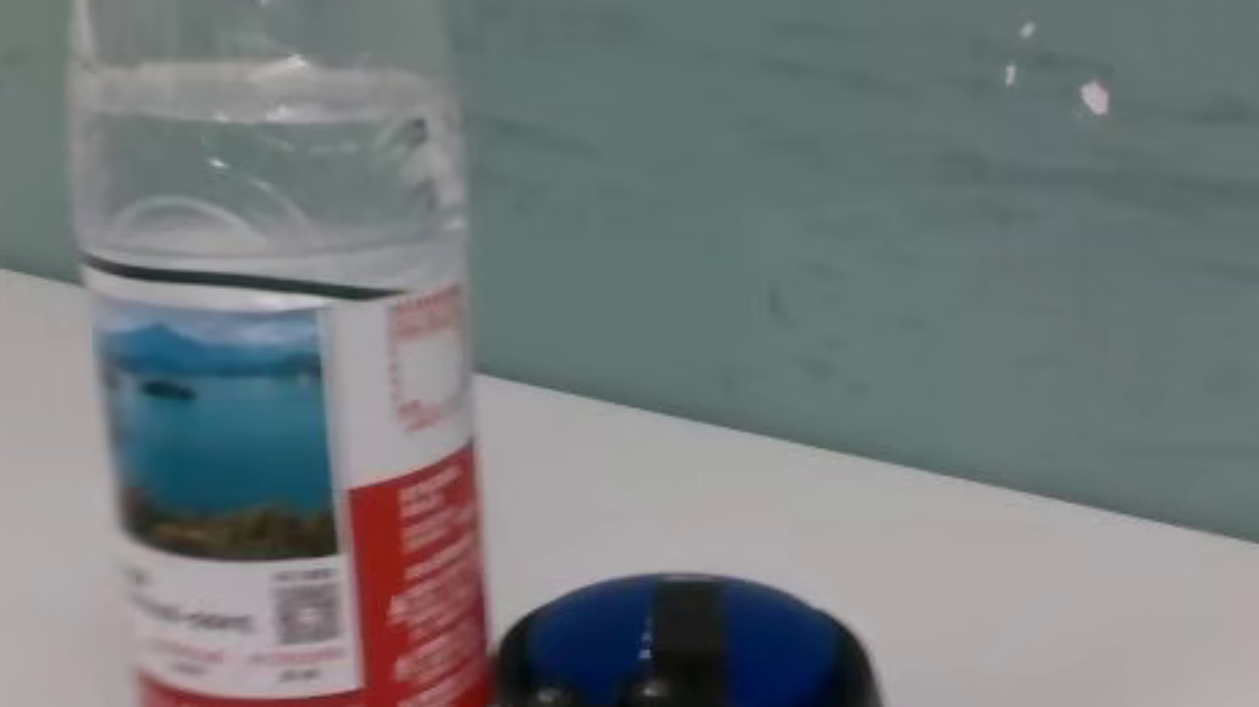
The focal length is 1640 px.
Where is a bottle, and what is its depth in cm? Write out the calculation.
Pixel: (267, 140)
Edges: (96, 340), (465, 321)
Apparent size = √((465 − 96)² + (340 − 321)²) = 369 px
Physical size ≈ 5.8 cm
Distance = focal length × physical size ÷ apparent size = 1640 × 5.8 ÷ 369 = 25.8 cm
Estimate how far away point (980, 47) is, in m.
0.492
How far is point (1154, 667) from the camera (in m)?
0.401
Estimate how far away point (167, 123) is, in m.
0.247
